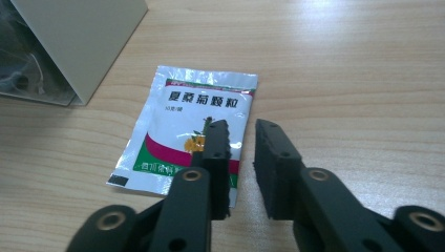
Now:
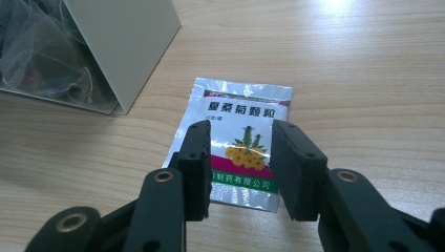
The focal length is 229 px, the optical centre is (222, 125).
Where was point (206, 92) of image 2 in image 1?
[168, 81]
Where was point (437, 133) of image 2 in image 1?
[396, 122]
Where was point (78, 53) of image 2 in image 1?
[20, 37]
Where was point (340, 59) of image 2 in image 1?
[308, 45]
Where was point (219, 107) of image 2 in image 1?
[180, 97]
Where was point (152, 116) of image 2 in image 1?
[113, 107]
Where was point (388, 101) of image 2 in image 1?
[353, 89]
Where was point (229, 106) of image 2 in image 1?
[190, 96]
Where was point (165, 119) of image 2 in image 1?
[126, 110]
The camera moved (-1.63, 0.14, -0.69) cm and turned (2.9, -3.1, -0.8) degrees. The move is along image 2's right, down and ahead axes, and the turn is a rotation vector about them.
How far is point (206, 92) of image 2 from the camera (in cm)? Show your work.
Same point in image 1: (168, 81)
Lens distortion: small
With the camera's turn undone = (168, 81) rotated by (-2.9, 3.1, 0.8) degrees = (182, 93)
Disparity in x = 182 − 206 = -24 px
Pixels from centre = 182 − 222 = -40 px
Depth = (focal length × move right − pixels from centre × move ahead) / disparity = (229 × (-1.63) − (-40) × (-0.69)) / (-24) = (-373.27 − 27.6) / (-24) = -400.87 / (-24) = 16.7 cm
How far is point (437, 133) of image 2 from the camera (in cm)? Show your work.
Same point in image 1: (396, 122)
Lens distortion: small
With the camera's turn undone = (396, 122) rotated by (-2.9, 3.1, 0.8) degrees = (417, 136)
Disparity in x = 417 − 437 = -20 px
Pixels from centre = 417 − 222 = 195 px
Depth = (focal length × move right − pixels from centre × move ahead) / disparity = (229 × (-1.63) − 195 × (-0.69)) / (-20) = (-373.27 − (-134.55)) / (-20) = -238.72 / (-20) = 11.9 cm
